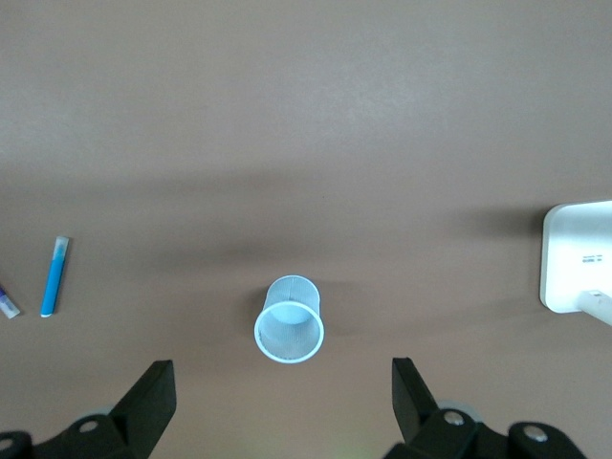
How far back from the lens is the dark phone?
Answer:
No dark phone in view, so I can't say.
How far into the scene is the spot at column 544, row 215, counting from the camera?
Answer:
That's 53.6 cm.
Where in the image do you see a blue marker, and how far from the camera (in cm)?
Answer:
column 54, row 276, 54.5 cm
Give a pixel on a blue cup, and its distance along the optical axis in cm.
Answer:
column 288, row 332, 54.9 cm
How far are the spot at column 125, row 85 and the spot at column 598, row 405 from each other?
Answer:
89.1 cm
